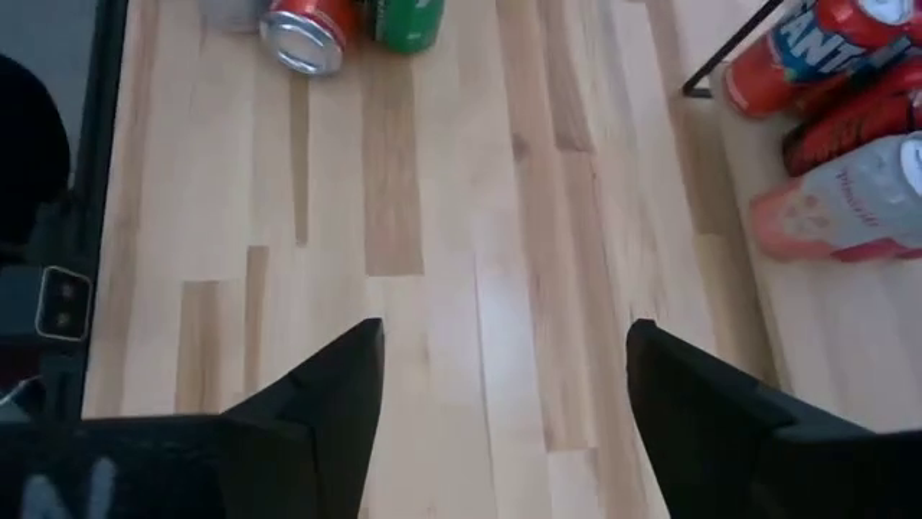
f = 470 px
- Is the horizontal gap from the red can located at (x=882, y=113) to the right edge bigger than half the image width?
[A] no
[B] yes
- A
- Would an arrow drawn from the gripper pointing away from the green can located at (x=405, y=20) aim to the right or left?
[A] left
[B] right
- B
- To slide the red can located at (x=882, y=113) to the horizontal centre of the photo, which way should it move, left or right?
[A] right
[B] left
- B
- Coming at the green can located at (x=405, y=20) from the side nearest the gripper: is that from the left or right in the image?
[A] left
[B] right
- B
